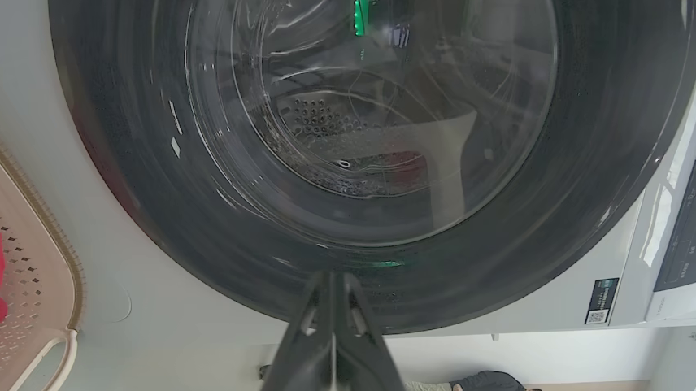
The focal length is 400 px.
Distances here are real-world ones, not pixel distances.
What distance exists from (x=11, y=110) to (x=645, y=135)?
0.528 metres

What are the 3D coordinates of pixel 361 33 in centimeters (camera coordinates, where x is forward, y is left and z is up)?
(33.9, -1.1, 13.5)

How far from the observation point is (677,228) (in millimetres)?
368

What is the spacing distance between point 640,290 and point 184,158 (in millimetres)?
461

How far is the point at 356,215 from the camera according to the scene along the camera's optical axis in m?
0.396

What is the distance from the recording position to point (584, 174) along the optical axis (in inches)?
12.56

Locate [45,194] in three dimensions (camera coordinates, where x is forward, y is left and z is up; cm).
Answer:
(38.9, 30.7, 0.1)

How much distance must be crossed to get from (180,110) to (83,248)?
0.694 feet

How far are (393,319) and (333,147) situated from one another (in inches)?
6.91

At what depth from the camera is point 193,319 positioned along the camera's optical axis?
0.457 meters

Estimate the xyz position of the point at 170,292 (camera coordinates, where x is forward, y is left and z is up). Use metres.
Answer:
(0.438, 0.201, -0.111)

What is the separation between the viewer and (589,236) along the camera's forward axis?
1.072 ft

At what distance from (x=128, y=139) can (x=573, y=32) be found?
0.356 metres

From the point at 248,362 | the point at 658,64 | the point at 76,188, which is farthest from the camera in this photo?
the point at 248,362

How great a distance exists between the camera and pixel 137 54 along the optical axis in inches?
12.08

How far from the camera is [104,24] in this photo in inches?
11.47

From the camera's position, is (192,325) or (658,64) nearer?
(658,64)

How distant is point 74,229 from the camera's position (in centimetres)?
40.7

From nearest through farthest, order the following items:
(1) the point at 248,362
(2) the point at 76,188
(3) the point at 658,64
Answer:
(3) the point at 658,64 < (2) the point at 76,188 < (1) the point at 248,362

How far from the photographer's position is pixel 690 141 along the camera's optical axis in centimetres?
33.3

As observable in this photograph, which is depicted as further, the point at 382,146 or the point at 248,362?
the point at 248,362

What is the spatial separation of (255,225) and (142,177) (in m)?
0.106
